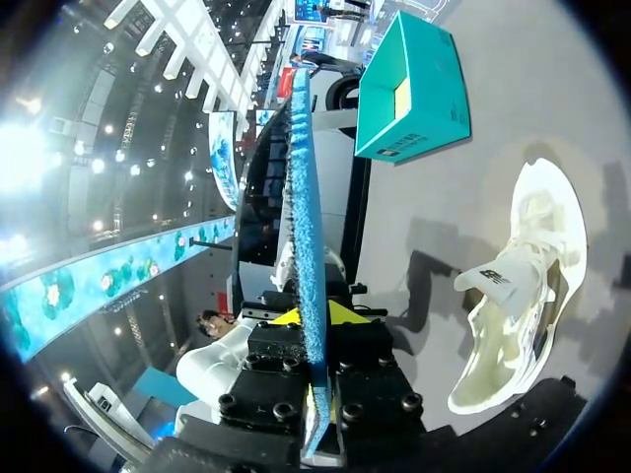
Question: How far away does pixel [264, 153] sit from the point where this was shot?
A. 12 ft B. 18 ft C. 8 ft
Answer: C.

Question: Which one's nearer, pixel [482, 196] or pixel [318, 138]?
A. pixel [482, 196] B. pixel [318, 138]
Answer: A.

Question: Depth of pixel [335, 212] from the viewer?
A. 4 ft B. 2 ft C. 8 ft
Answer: C.

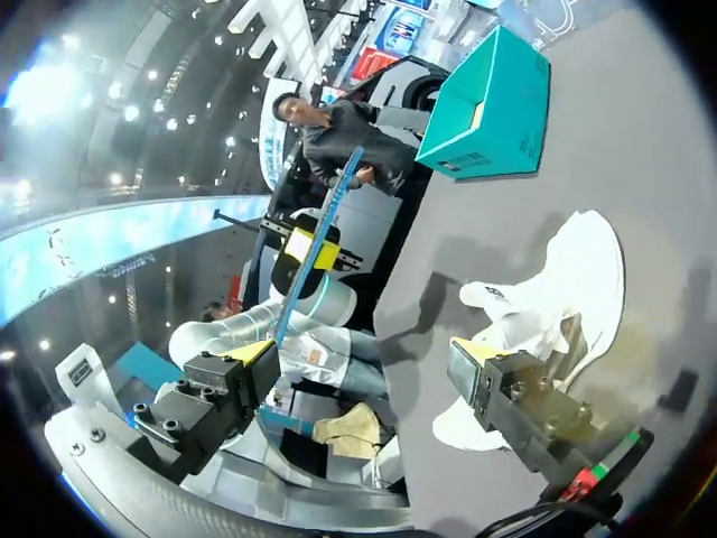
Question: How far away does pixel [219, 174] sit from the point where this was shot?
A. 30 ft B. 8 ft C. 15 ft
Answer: C.

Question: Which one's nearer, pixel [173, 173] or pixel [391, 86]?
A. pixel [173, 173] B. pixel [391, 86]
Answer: B.

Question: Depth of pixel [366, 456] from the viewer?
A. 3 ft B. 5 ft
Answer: A.

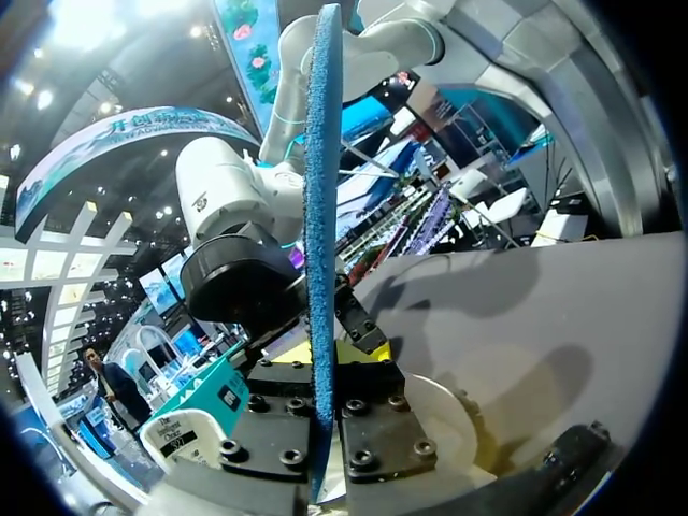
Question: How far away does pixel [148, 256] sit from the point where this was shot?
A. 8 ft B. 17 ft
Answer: B.

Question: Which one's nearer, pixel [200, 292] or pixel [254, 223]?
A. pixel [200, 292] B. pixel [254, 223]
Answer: A.

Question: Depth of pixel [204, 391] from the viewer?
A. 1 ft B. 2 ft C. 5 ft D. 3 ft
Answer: A.

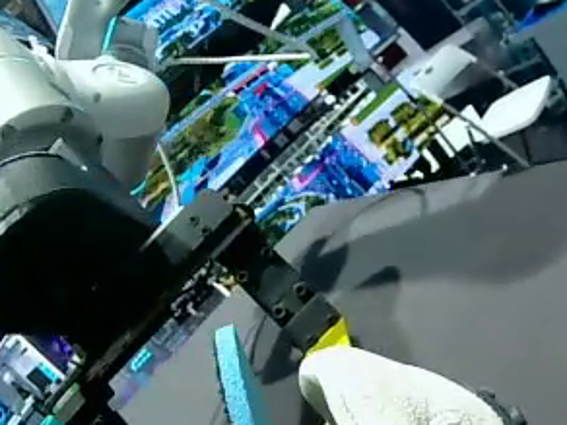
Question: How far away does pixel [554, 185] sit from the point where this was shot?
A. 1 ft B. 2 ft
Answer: A.

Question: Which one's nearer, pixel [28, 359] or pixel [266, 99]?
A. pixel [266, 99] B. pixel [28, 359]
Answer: A.

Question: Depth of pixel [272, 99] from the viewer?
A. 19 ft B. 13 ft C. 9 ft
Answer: C.

